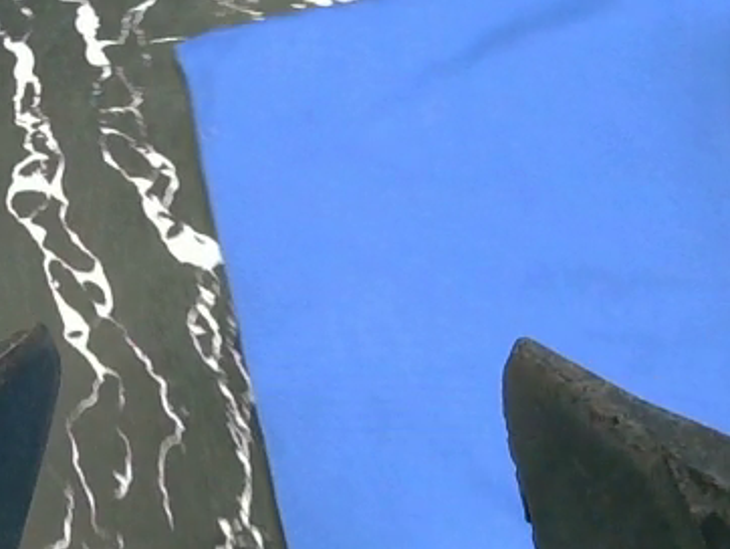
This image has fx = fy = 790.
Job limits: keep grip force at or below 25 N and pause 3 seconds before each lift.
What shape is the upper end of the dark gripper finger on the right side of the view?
Tapered to a blunt point
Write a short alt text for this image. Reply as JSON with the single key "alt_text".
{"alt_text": "Wrist camera view of a flat blue cloth-like sheet on a dark surface with wavy white streaks, with dark gripper fingers at the lower edges."}
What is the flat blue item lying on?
The flat blue item is lying on a dark surface with wavy white streaks.
How far is the cloth near (561, 208) from me, looking through this camera?
~13.4 inches
Determine the distance from the spot at pixel (194, 541) to the cloth near (561, 208).
~8.2 inches
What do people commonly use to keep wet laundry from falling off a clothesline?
Clothespins
From where the camera stands, is the spot at pixel (662, 459) or the spot at pixel (156, 493) closer?
The spot at pixel (662, 459)
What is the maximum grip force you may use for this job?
The maximum grip force is 25 N.
